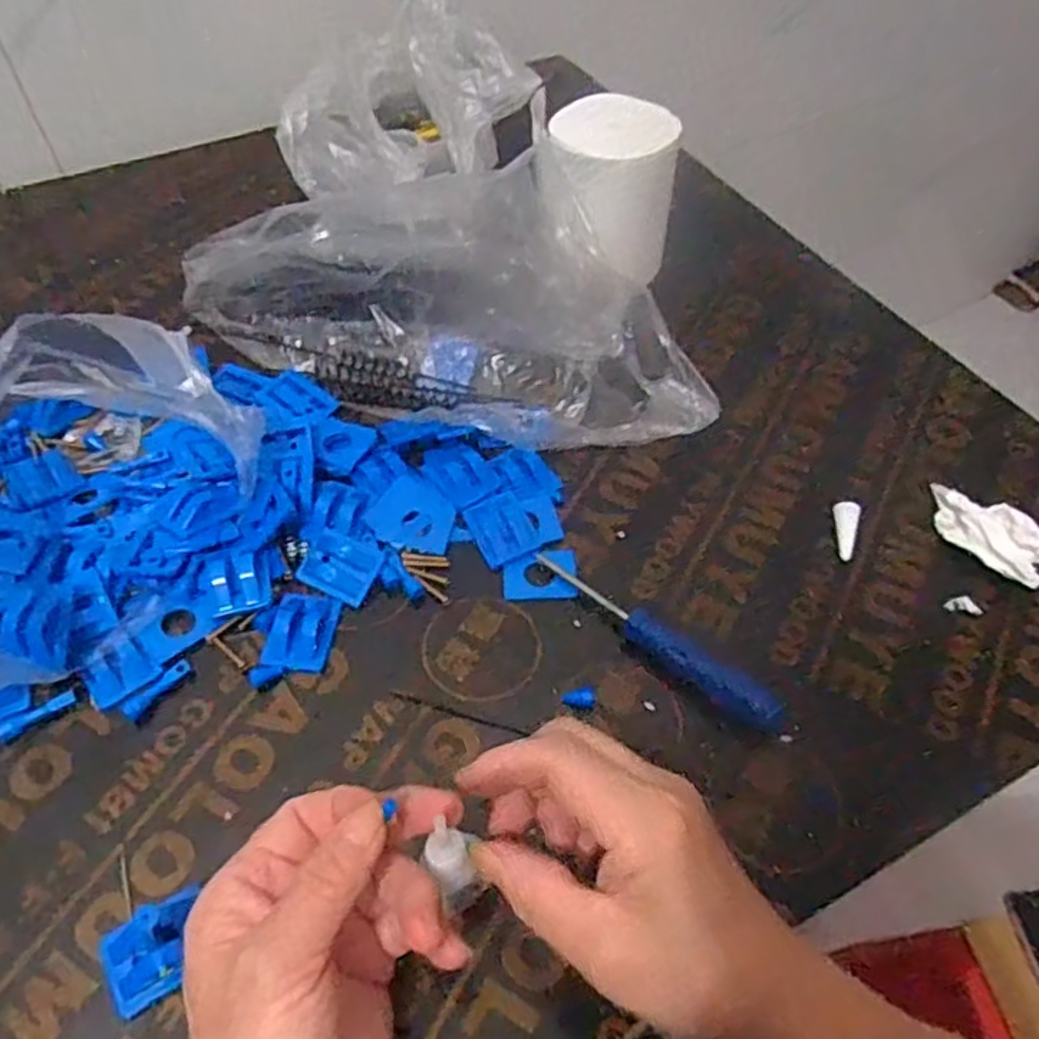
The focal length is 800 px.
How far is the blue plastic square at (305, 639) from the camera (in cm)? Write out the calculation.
Edges: (309, 594), (289, 672)
Real size parallel to the image plane ≈ 4.4 cm
Size in pixels = √((309 − 289)² + (672 − 594)²) = 81 px
Distance = focal length × real size / size in pixels = 800 × 4.4 / 81 = 43.5 cm
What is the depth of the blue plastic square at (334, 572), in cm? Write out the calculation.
Edges: (305, 537), (382, 565)
Real size parallel to the image plane ≈ 4.7 cm
Size in pixels = √((382 − 305)² + (565 − 537)²) = 82 px
Distance = focal length × real size / size in pixels = 800 × 4.7 / 82 = 45.9 cm
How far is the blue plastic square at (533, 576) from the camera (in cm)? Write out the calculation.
Edges: (502, 572), (576, 572)
Real size parallel to the image plane ≈ 4.3 cm
Size in pixels = 576 − 502 = 74 px
Distance = focal length × real size / size in pixels = 800 × 4.3 / 74 = 46.5 cm
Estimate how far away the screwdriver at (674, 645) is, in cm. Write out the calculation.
Edges: (535, 561), (785, 726)
Real size parallel to the image plane ≈ 16.0 cm
Size in pixels = √((785 − 535)² + (726 − 561)²) = 300 px
Distance = focal length × real size / size in pixels = 800 × 16.0 / 300 = 42.7 cm
